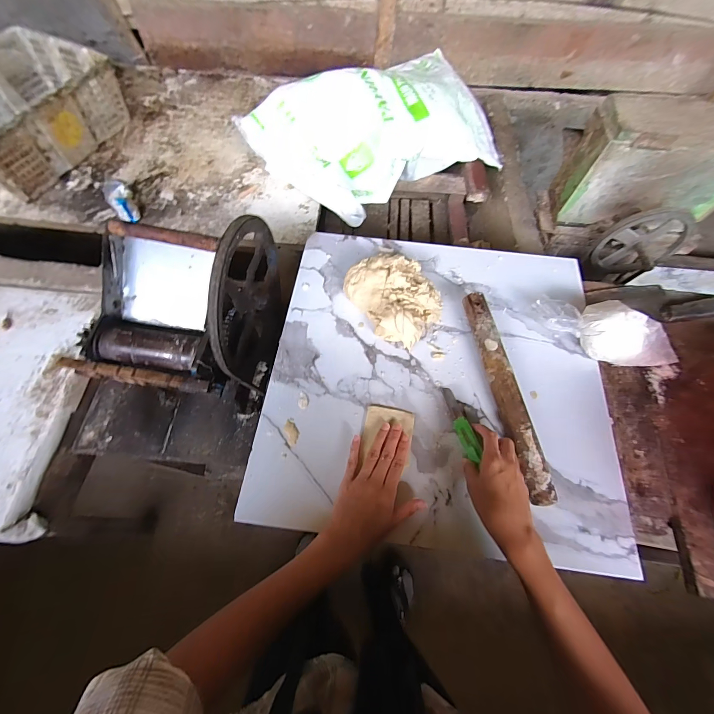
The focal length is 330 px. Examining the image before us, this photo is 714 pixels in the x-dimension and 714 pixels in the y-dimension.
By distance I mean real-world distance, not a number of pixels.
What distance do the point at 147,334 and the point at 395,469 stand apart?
42.0cm

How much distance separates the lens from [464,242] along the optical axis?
1.053m

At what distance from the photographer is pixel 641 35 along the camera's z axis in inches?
46.05

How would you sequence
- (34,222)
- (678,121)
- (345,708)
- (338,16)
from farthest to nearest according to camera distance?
(338,16) > (34,222) > (678,121) > (345,708)

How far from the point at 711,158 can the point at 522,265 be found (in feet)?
1.791

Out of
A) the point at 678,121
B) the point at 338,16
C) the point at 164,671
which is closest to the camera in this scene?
the point at 164,671

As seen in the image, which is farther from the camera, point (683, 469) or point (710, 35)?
point (710, 35)

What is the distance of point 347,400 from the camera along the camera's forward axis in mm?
487

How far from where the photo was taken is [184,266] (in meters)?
0.532

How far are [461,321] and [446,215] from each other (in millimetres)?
766

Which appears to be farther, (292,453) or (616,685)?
(292,453)

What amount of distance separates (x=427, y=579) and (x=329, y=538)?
907 millimetres

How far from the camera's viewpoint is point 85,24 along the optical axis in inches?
44.33

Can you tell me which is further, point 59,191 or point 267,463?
point 59,191

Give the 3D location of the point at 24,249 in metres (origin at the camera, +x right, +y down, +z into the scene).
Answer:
(-1.019, -0.329, 1.022)

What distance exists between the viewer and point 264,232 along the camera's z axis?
55.3 centimetres

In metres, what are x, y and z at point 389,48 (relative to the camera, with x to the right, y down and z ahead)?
(0.116, -1.090, 1.179)

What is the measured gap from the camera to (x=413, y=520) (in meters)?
0.413

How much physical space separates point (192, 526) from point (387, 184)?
4.190ft

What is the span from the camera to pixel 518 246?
3.005 feet

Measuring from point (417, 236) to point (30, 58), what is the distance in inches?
51.52

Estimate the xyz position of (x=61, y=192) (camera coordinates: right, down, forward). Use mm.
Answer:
(-824, -459, 929)

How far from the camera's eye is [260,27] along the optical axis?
44.46 inches
